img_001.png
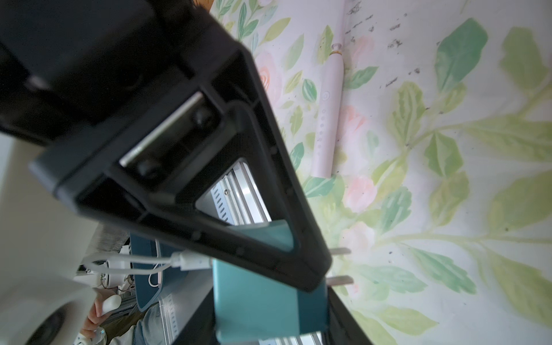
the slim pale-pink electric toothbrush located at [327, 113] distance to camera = 0.225 m
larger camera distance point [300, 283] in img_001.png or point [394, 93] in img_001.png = point [394, 93] in img_001.png
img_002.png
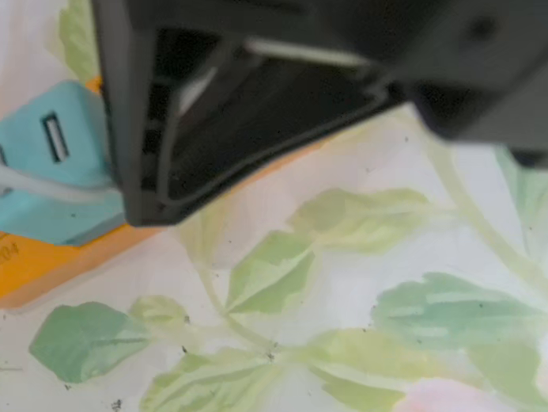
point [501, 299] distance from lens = 0.185 m
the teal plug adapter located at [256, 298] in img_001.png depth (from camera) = 0.074 m
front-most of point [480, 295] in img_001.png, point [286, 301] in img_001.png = point [286, 301] in img_001.png
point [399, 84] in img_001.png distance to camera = 0.194 m
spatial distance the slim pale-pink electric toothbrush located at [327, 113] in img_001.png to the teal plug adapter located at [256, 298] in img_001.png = 0.202 m
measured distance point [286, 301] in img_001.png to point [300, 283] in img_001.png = 0.010 m
